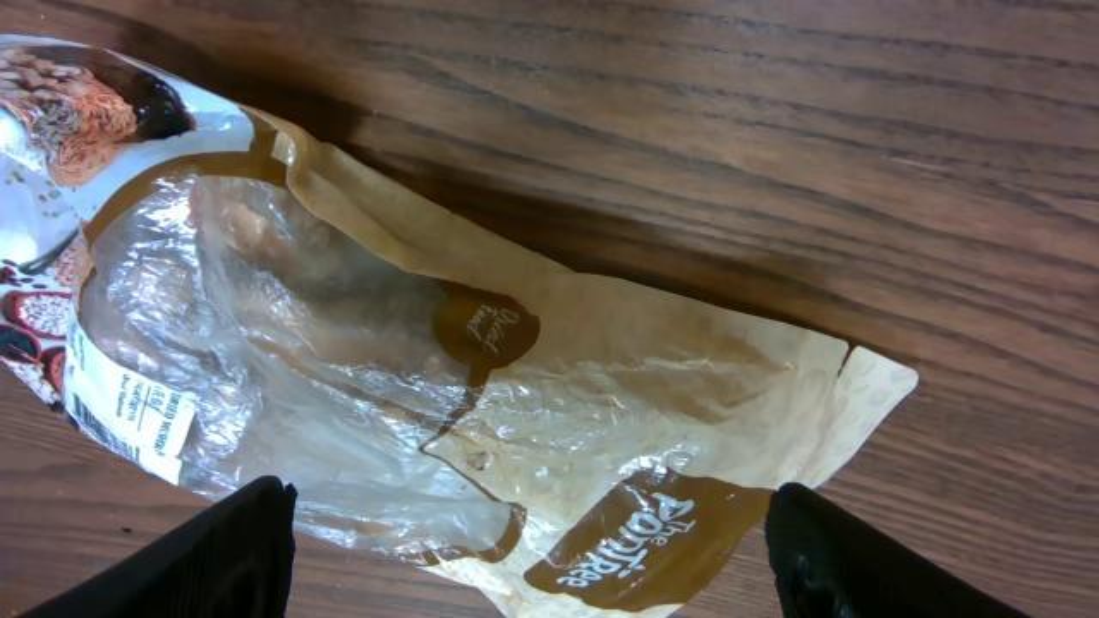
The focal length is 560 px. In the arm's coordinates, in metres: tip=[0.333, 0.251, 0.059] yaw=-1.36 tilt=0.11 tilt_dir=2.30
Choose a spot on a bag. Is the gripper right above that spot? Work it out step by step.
Bag: pixel (449, 369)
Going straight down, the gripper lands at: (557, 407)
Error right in the picture ≈ -0.023 m
Error up in the picture ≈ 0.009 m
Picture right, in the arm's axes = (cos(yaw), sin(yaw)) = (cos(-1.36), sin(-1.36)) = (0.209, -0.978)
Picture up, in the arm's axes = (-sin(yaw), cos(yaw)) = (0.978, 0.209)
Move = error right · picture right + error up · picture up = -0.023 · (0.209, -0.978) + 0.009 · (0.978, 0.209) = (0.004, 0.024) m
Goal = tip + move = (0.333, 0.251) + (0.004, 0.024) = (0.337, 0.275) m
Length of the move = √(0.004² + 0.024²) = 0.024 m
Lined up (within 0.02 m)? 0.024 ≥ 0.02, so no
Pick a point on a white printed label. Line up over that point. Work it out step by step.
White printed label: pixel (129, 414)
Going straight down, the gripper lands at: (557, 407)
Error right in the picture ≈ -0.106 m
Error up in the picture ≈ -0.012 m
Picture right, in the arm's axes = (cos(yaw), sin(yaw)) = (cos(-1.36), sin(-1.36)) = (0.209, -0.978)
Picture up, in the arm's axes = (-sin(yaw), cos(yaw)) = (0.978, 0.209)
Move = error right · picture right + error up · picture up = -0.106 · (0.209, -0.978) + (-0.012) · (0.978, 0.209) = (-0.034, 0.101) m
Goal = tip + move = (0.333, 0.251) + (-0.034, 0.101) = (0.299, 0.352) m
Length of the move = √((-0.034)² + 0.101²) = 0.107 m
Lined up already (within 0.02 m)? 0.107 ≥ 0.02, so no
